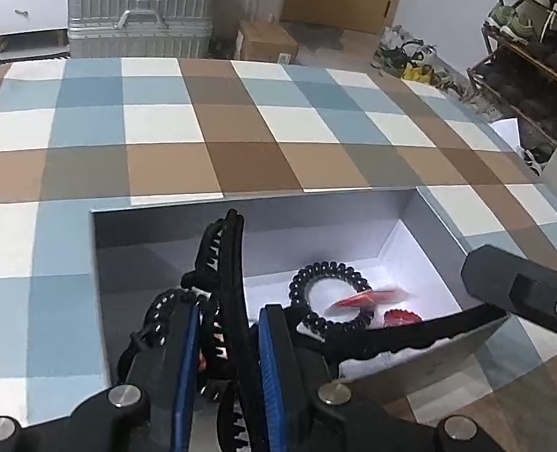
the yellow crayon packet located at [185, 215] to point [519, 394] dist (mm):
Not visible
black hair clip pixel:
[228, 295]
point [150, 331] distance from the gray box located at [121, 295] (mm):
71
